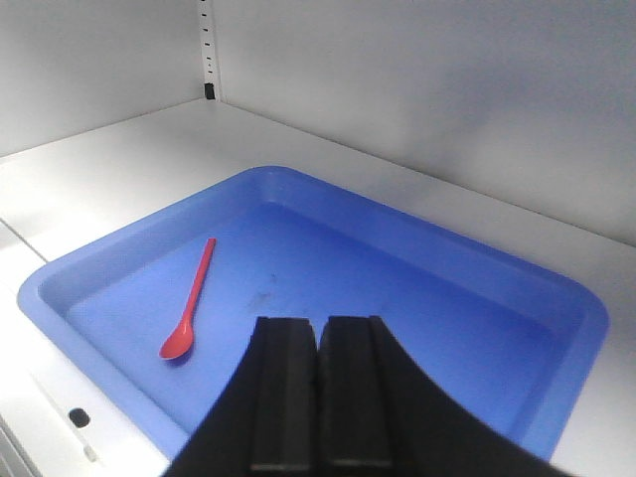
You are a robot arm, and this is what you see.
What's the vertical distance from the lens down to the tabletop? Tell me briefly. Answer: The camera is at 9.8 in.
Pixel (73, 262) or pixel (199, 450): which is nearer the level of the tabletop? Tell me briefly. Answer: It's pixel (73, 262).
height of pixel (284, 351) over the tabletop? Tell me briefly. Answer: It's 6.8 in up.
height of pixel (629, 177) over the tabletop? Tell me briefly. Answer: It's 2.2 in up.
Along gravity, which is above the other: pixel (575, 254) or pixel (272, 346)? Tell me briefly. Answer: Pixel (272, 346) is higher.
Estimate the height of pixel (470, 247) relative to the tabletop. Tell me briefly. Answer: Its height is 1.3 in.
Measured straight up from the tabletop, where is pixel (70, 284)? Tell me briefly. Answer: It's 0.8 in up.
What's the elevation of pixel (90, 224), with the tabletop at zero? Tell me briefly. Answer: It's 0.0 in up.
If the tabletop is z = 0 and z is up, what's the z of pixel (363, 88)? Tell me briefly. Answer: Its height is 2.9 in.
